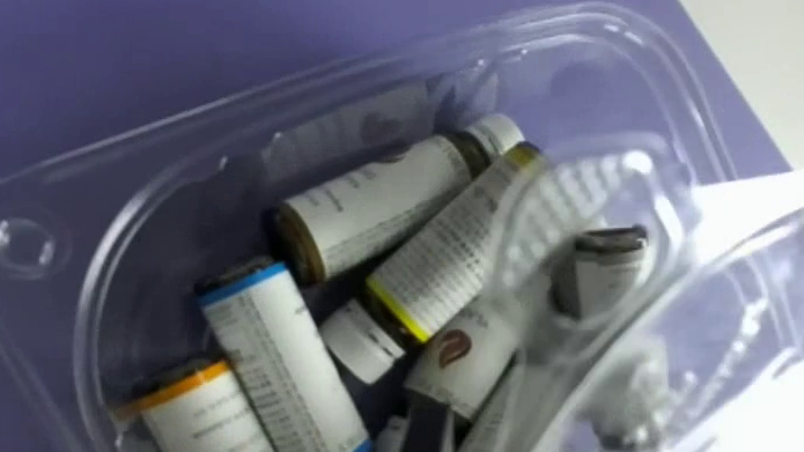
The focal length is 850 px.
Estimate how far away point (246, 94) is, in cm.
23.8
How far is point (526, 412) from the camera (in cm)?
24.0
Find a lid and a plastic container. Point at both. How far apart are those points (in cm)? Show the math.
Lid: at (363, 348), depth ~ 22.8 cm
Plastic container: at (75, 244), depth ~ 21.7 cm
Offset in the image plane ~ 7.6 cm
Depth offset = 22.8 - 21.7 = 1.1 cm
Straight-line distance = sqrt(offset in the image plane**2 + depth offset**2) = sqrt(7.6**2 + 1.1**2) = 7.7 cm
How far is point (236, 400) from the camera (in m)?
0.215
